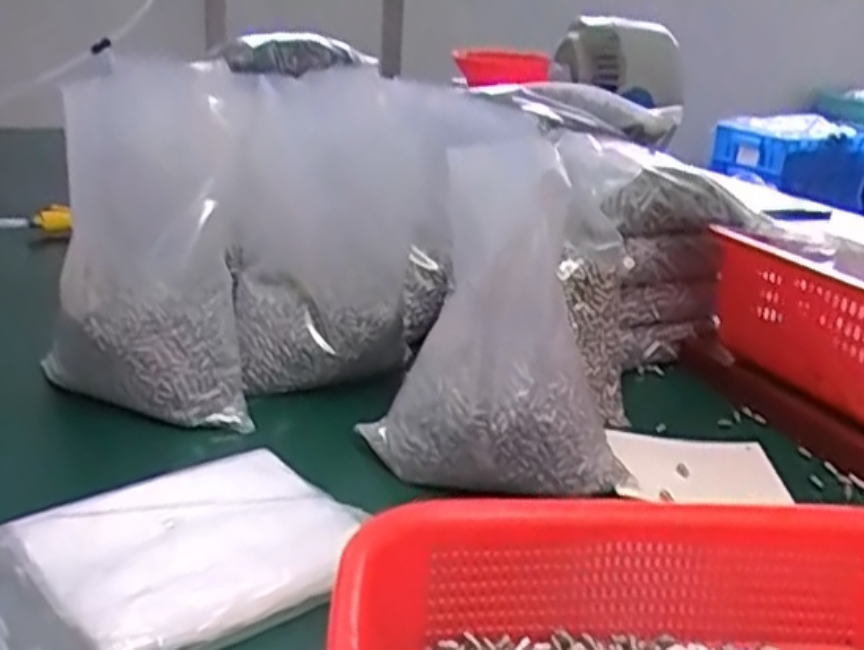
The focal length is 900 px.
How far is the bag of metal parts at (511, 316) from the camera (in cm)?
53.6
